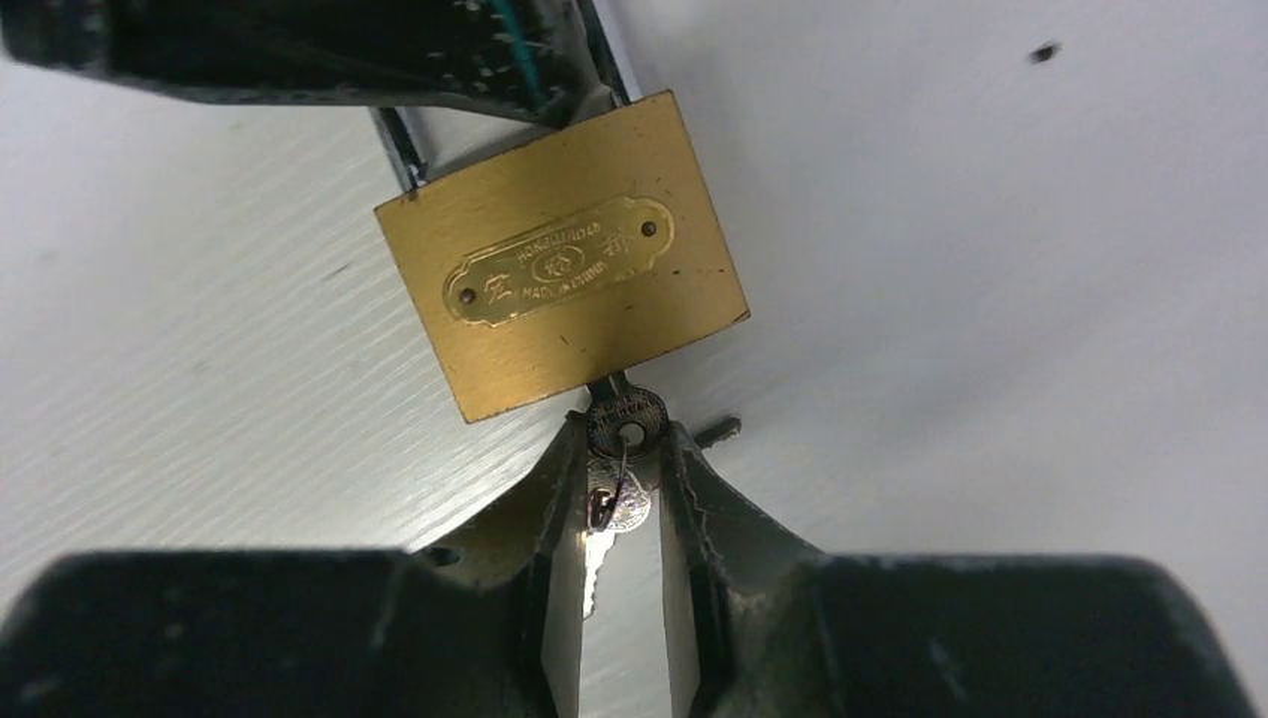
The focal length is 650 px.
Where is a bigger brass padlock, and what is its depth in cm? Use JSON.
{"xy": [561, 253], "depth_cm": 12.5}
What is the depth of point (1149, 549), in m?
0.159
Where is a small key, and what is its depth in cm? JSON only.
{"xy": [618, 497], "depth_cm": 14.6}
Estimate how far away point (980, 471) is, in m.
0.156
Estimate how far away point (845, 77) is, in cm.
13.8
